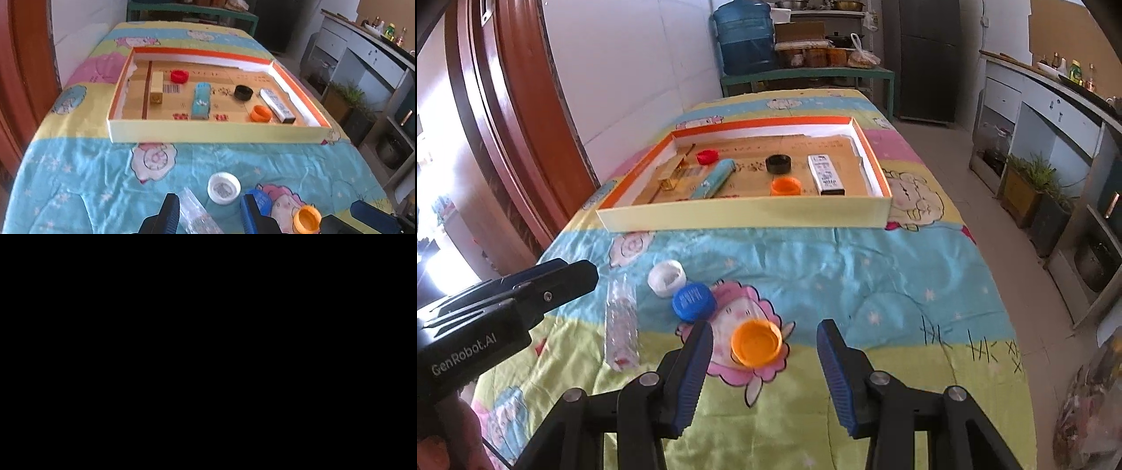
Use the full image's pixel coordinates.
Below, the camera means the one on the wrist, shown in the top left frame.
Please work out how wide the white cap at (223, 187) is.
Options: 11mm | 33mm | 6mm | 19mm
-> 33mm
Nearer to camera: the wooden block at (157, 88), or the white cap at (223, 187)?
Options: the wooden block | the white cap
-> the white cap
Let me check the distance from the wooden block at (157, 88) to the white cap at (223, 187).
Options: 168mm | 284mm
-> 168mm
